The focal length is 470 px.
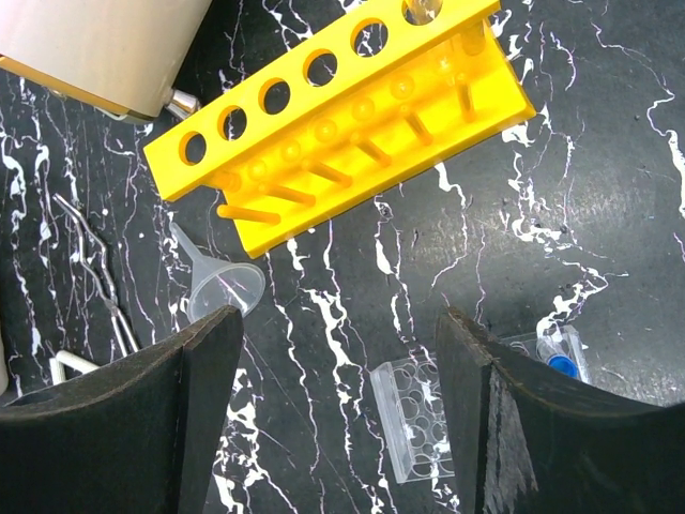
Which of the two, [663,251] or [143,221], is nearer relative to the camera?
[663,251]

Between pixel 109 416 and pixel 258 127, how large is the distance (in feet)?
0.751

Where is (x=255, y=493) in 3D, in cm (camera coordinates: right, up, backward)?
(-7.2, -19.4, -38.1)

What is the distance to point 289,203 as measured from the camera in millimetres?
354

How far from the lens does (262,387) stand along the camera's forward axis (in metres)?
0.379

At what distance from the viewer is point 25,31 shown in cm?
23.3

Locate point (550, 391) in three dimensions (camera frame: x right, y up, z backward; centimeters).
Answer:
(3.5, -2.2, -7.5)

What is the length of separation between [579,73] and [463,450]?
0.281 metres

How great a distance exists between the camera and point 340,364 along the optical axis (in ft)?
1.163

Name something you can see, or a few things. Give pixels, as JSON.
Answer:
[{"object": "yellow rack", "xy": [333, 119]}]

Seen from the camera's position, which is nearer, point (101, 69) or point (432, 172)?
point (101, 69)

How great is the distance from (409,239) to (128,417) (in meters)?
0.275

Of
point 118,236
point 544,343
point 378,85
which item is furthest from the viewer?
point 118,236

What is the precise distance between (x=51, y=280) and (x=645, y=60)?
0.530m

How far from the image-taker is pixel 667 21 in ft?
0.913

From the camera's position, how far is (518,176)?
0.309 meters

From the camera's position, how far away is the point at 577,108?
0.973ft

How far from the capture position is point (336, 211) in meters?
0.350
